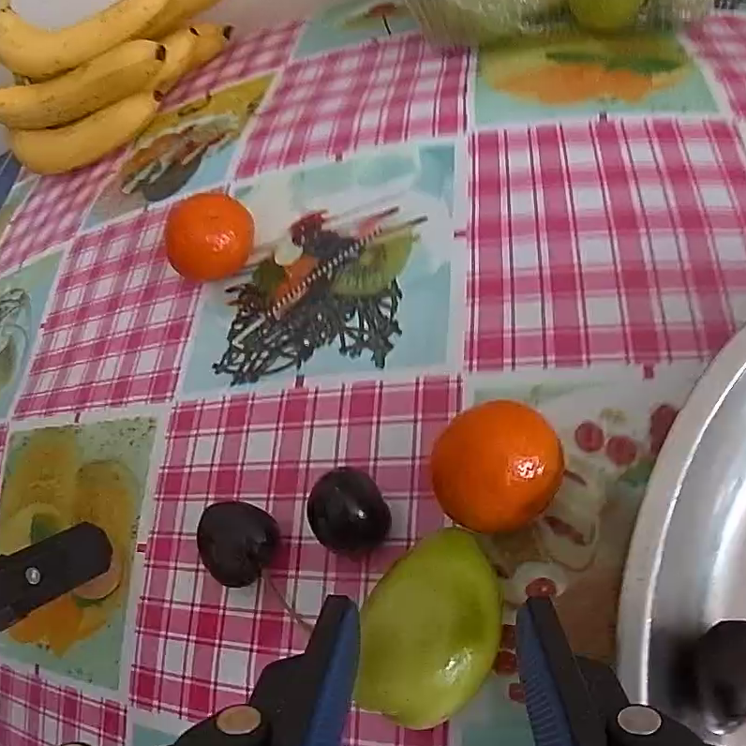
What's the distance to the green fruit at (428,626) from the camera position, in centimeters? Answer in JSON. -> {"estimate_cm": 12.8}
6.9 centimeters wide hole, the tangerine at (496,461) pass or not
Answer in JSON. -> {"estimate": true}
